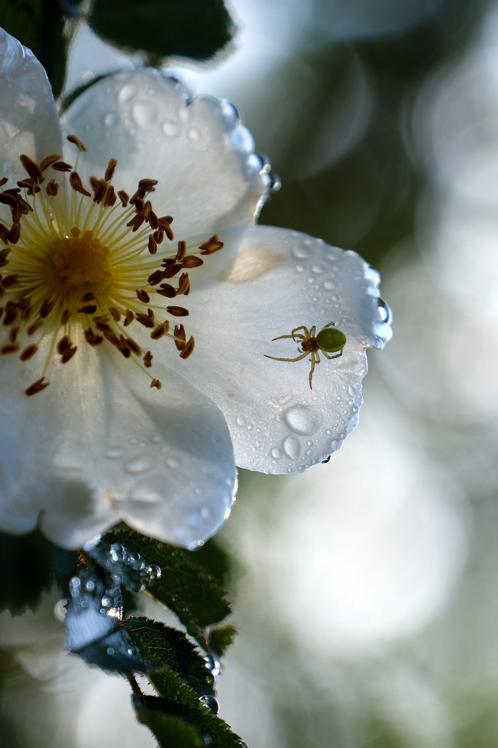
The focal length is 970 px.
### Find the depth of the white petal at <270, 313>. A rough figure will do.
around 9 cm

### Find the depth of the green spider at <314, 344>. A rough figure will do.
around 9 cm

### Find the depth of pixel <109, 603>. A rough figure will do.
around 8 cm

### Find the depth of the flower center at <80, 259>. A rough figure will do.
around 9 cm

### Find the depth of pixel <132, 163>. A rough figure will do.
around 9 cm

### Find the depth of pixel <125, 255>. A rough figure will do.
around 10 cm

